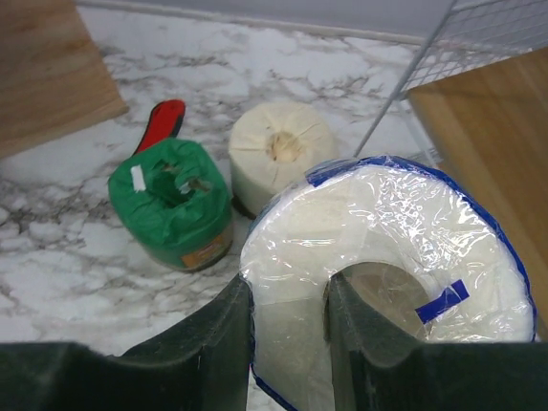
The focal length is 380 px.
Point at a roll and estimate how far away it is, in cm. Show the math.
Position in the image: (279, 140)
Opposite edges: (231, 177), (319, 115)
Apparent size = √((319 − 231)² + (177 − 115)²) = 108 px
Actual size ≈ 11.6 cm
Distance from the camera = focal length × actual size ÷ apparent size = 380 × 11.6 ÷ 108 = 40.8 cm
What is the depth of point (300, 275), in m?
0.133
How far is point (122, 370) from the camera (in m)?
0.040
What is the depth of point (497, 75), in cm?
28.5
